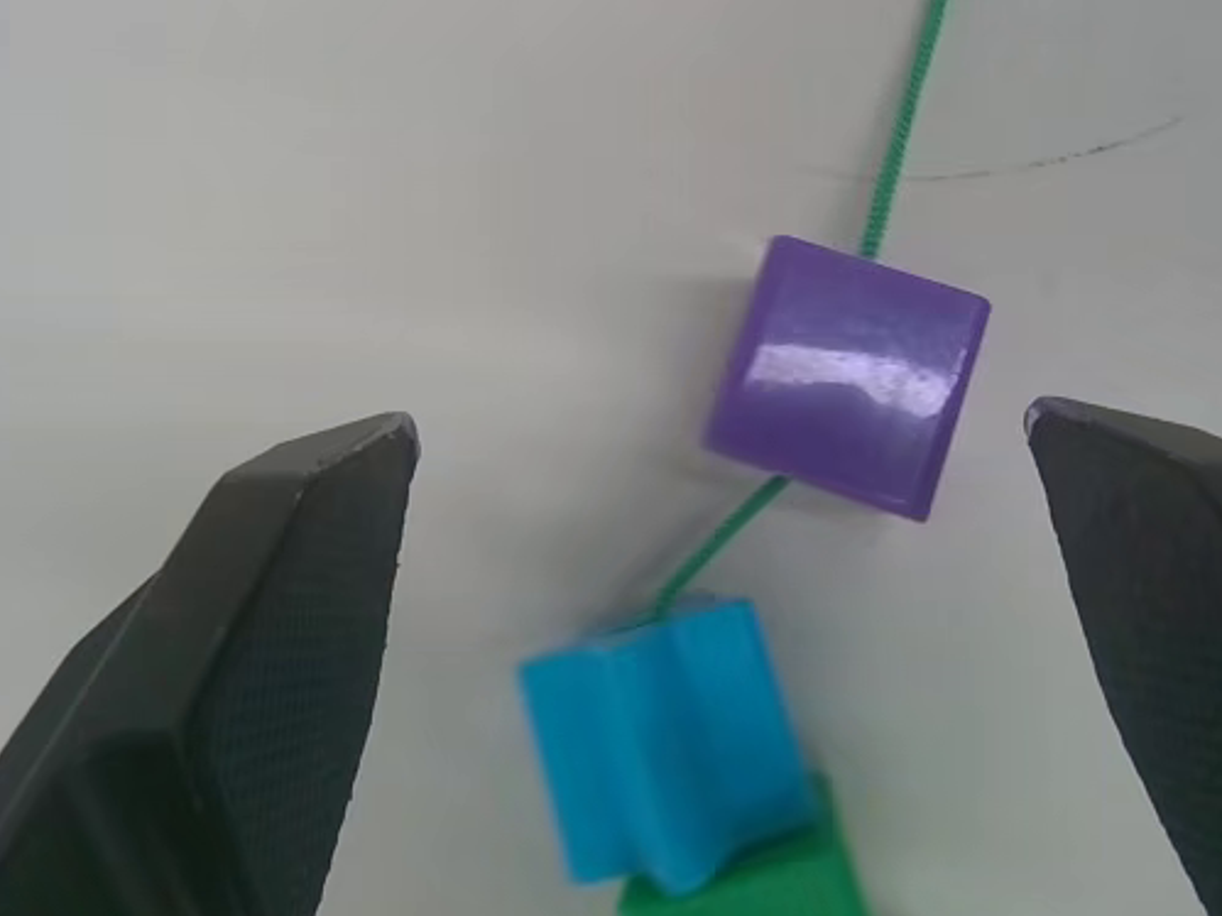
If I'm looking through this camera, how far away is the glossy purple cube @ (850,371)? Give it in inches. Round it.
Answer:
Looks like 5 inches.
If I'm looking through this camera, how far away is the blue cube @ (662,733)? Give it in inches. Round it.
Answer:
Looks like 5 inches.
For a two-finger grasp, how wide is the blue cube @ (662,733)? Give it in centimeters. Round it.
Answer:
About 3 centimeters across.
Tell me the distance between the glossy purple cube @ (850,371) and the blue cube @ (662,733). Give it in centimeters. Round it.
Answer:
That's roughly 5 centimeters.
